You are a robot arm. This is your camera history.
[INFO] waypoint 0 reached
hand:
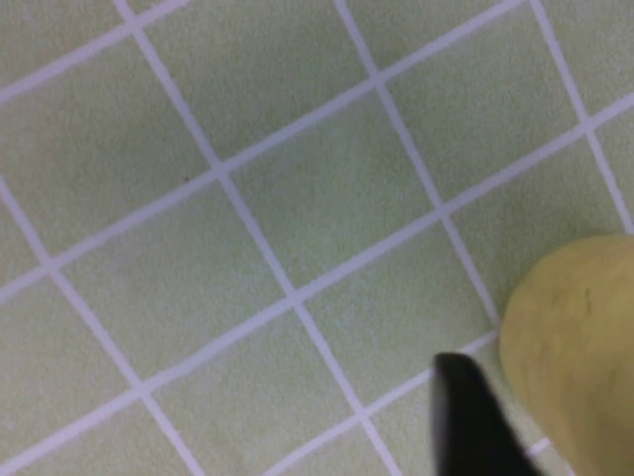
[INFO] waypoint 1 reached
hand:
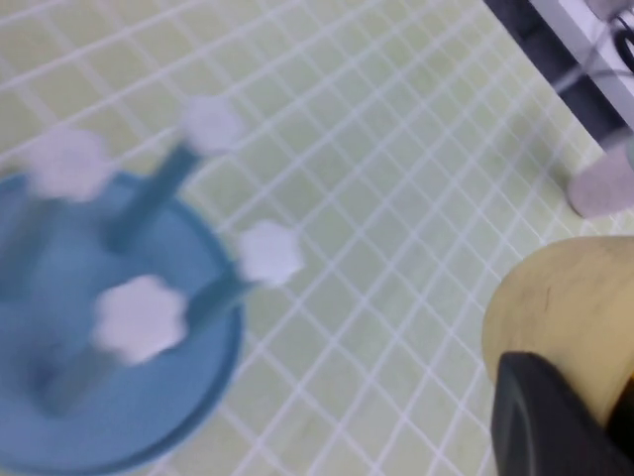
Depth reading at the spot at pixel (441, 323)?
44.4 cm
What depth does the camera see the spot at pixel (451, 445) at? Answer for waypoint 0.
8.3 cm
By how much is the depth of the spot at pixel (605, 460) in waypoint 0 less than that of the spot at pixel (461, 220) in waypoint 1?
38.4 cm
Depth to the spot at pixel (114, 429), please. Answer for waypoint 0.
18.4 cm
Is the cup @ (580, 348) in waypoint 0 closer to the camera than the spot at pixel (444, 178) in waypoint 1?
yes
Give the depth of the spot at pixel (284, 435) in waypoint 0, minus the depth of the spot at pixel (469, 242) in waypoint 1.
-30.6 cm
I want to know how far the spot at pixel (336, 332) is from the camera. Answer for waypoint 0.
19.4 cm
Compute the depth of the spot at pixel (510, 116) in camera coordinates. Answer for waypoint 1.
62.2 cm
